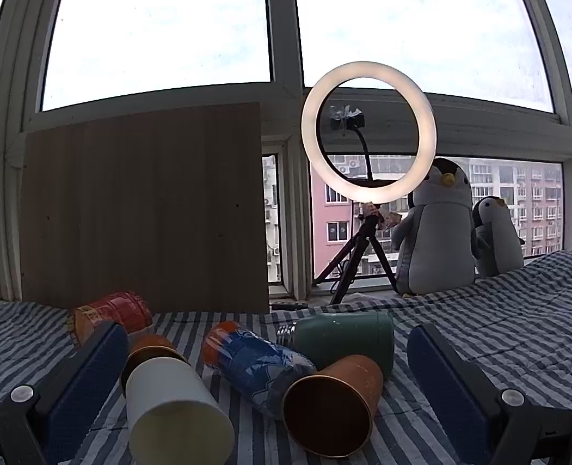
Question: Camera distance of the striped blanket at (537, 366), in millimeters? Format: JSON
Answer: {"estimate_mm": 283}

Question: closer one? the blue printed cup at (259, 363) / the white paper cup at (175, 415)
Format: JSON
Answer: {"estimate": "white paper cup"}

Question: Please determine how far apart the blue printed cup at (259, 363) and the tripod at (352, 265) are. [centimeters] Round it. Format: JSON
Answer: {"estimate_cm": 37}

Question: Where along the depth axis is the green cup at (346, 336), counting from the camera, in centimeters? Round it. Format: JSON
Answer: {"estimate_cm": 33}

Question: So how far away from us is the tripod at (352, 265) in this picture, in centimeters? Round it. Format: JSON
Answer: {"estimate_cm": 61}

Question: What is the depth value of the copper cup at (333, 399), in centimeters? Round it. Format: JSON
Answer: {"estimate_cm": 25}

